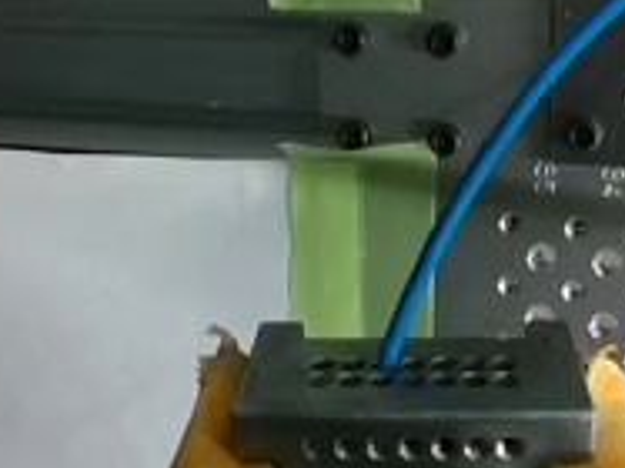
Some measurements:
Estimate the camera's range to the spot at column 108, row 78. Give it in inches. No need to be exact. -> 14 inches
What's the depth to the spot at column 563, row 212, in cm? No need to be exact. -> 30 centimeters
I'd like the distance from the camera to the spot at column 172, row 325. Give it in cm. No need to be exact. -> 37 centimeters
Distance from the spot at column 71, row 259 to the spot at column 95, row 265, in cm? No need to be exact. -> 1 centimeter
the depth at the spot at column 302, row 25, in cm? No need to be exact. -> 32 centimeters
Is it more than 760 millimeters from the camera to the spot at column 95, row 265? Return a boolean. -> False
